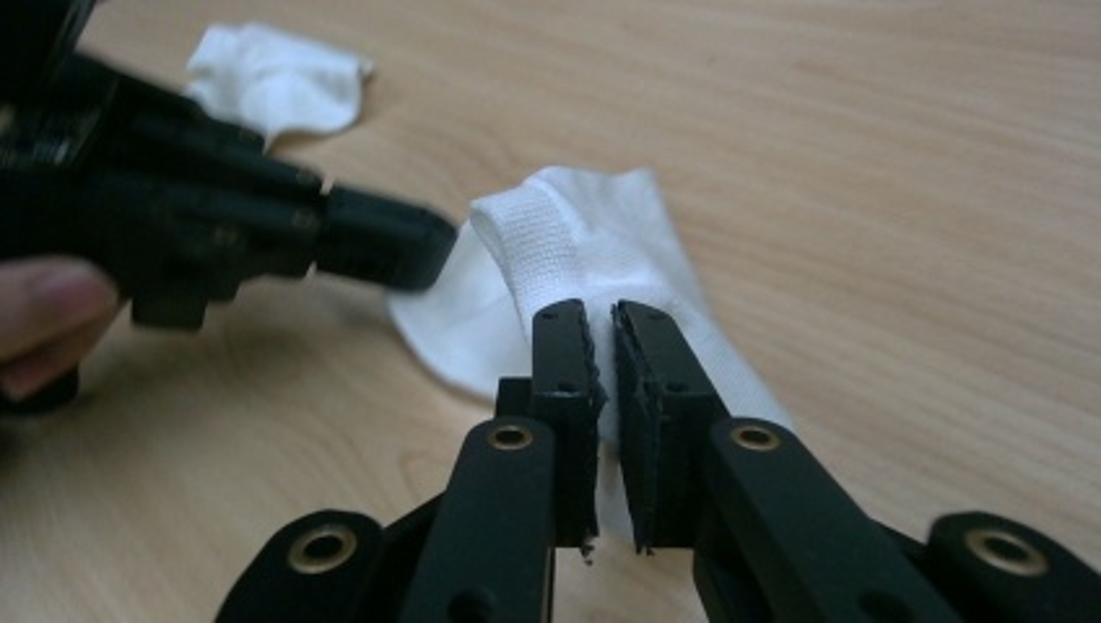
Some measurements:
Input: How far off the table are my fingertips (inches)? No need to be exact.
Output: The drop is 2 inches.
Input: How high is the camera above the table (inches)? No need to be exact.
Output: The camera is at 6 inches.
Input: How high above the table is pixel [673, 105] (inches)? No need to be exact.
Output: Its height is 0 inches.
